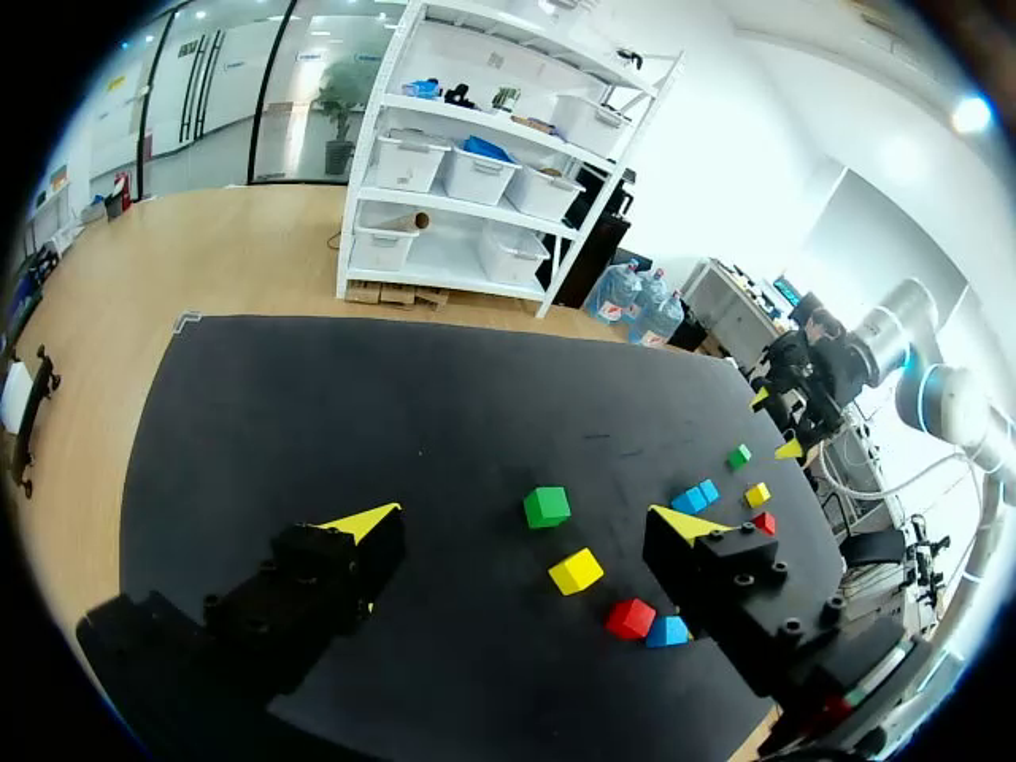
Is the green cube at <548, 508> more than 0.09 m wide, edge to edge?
no

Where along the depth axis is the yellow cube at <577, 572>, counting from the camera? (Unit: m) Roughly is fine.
about 0.25 m

